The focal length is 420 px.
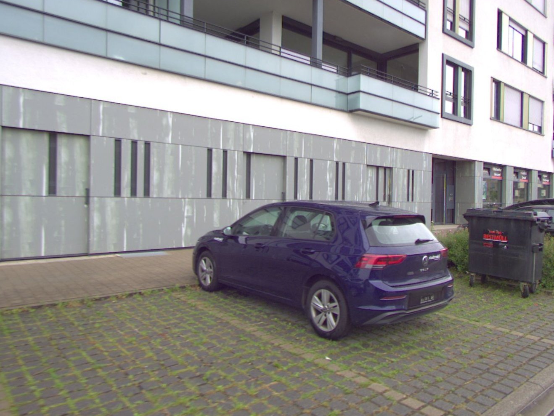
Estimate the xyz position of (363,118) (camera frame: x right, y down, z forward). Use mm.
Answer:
(2988, -2962, 14342)

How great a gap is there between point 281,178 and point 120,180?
15.5 feet

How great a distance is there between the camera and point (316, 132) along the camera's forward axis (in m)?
13.0

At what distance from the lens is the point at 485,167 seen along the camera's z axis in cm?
2089

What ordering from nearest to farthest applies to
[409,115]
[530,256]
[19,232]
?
[530,256] → [19,232] → [409,115]

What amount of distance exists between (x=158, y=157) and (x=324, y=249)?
20.5 feet

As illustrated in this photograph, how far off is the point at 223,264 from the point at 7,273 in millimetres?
3709

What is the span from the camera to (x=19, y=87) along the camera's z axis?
26.2ft

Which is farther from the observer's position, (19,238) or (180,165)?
(180,165)

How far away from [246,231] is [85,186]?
480 cm

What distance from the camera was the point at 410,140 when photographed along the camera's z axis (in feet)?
53.3

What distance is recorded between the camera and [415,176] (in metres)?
16.5

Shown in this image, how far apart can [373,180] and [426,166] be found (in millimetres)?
3294

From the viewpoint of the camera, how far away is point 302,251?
4.94 metres

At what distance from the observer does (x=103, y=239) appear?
9060 mm

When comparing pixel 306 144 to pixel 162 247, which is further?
pixel 306 144

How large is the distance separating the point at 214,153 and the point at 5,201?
464 centimetres

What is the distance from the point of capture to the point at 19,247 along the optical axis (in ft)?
27.0

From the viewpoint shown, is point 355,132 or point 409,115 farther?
point 409,115

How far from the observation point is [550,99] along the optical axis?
2561 centimetres

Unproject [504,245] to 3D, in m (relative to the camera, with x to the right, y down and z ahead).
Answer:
(3.78, 0.60, 6.89)

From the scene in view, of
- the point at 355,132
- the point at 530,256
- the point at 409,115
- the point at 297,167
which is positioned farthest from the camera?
the point at 409,115

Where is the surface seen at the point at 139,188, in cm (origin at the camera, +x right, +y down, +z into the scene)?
(-312, -44, 953)
